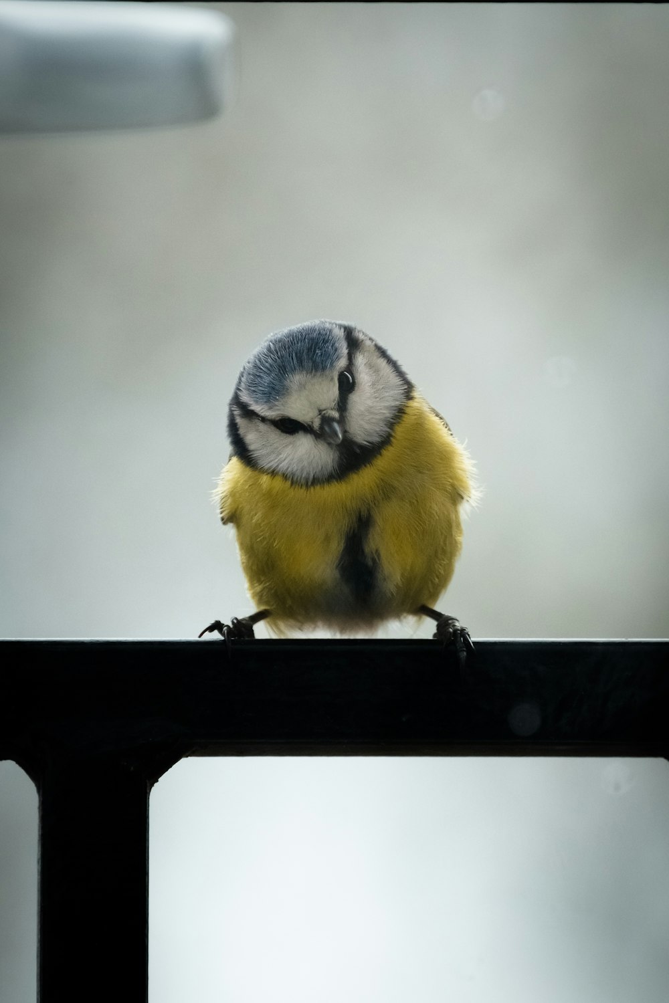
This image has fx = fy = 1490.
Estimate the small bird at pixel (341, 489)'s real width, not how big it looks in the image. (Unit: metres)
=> 0.053 m
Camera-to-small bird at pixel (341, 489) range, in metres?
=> 0.309 m
